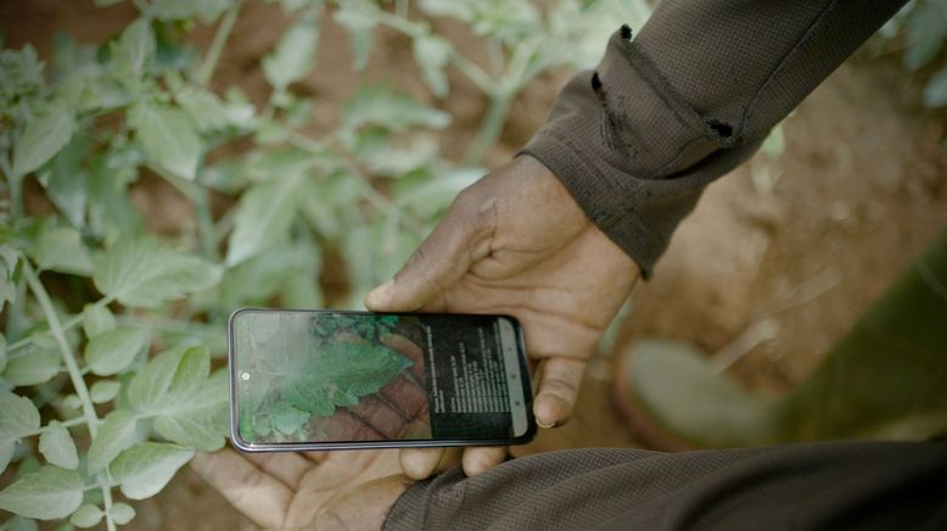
Input: Give the depth of the smartphone relative to the camera. Give it in centimetres.
Output: Approximately 57.1 centimeters.
Input: Give the depth of the point at (160, 267) relative to the camera. Give it in centimetres.
Output: Approximately 53.7 centimeters.
Input: Give the depth of the point at (946, 330) relative to the camera. Give it in centimetres.
Output: Approximately 68.6 centimeters.
Input: Give the depth of the point at (387, 436) relative to the camera. Give it in centimetres.
Output: Approximately 55.7 centimeters.
Input: Give the depth of the point at (274, 364) relative to the camera. Give it in centimetres.
Output: Approximately 55.3 centimeters.
Input: distance from the point at (387, 436) to the smartphone at (375, 381), in centimetres?
Output: Approximately 3.1 centimeters.
